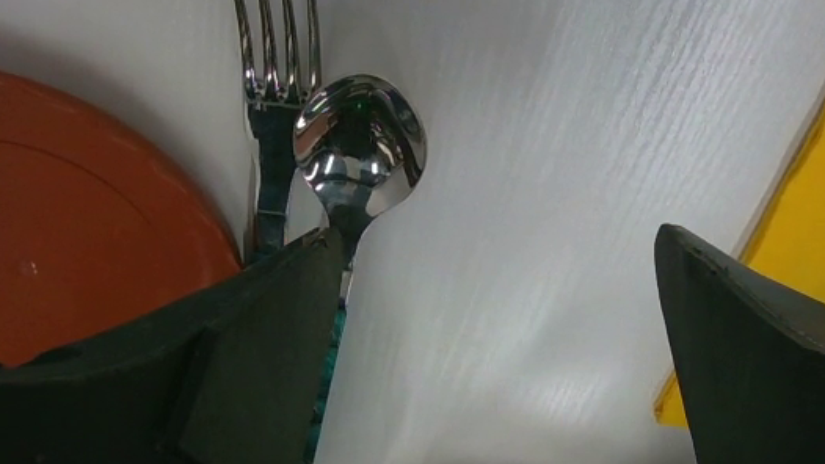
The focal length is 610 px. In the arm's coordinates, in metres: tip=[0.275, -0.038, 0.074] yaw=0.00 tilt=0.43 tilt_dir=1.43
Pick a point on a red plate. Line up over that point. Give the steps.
Red plate: at (77, 209)
Spot straight below the gripper: (486, 140)
Offset right in the picture ≈ -0.144 m
Offset up in the picture ≈ -0.022 m
Picture right, in the arm's axes = (cos(yaw), sin(yaw)) = (cos(0.00), sin(0.00)) = (1.000, 0.000)
Picture up, in the arm's axes = (-sin(yaw), cos(yaw)) = (0.000, 1.000)
Move = offset right × picture right + offset up × picture up = -0.144 × (1.000, 0.000) + (-0.022) × (0.000, 1.000) = (-0.144, -0.022) m
Goal = tip + move = (0.275, -0.038) + (-0.144, -0.022) = (0.131, -0.060) m
Distance to move = √((-0.144)² + (-0.022)²) = 0.146 m
Lined up before moving (within 0.02 m)? 0.146 ≥ 0.02, so no
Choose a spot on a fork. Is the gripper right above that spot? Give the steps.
Fork: at (273, 55)
Spot straight below the gripper: (486, 140)
Offset right in the picture ≈ -0.065 m
Offset up in the picture ≈ 0.032 m
Picture right, in the arm's axes = (cos(yaw), sin(yaw)) = (cos(0.00), sin(0.00)) = (1.000, 0.000)
Picture up, in the arm's axes = (-sin(yaw), cos(yaw)) = (0.000, 1.000)
Move = offset right × picture right + offset up × picture up = -0.065 × (1.000, 0.000) + 0.032 × (0.000, 1.000) = (-0.065, 0.032) m
Goal = tip + move = (0.275, -0.038) + (-0.065, 0.032) = (0.210, -0.006) m
Distance to move = √((-0.065)² + 0.032²) = 0.072 m
Lined up (within 0.02 m)? 0.072 ≥ 0.02, so no
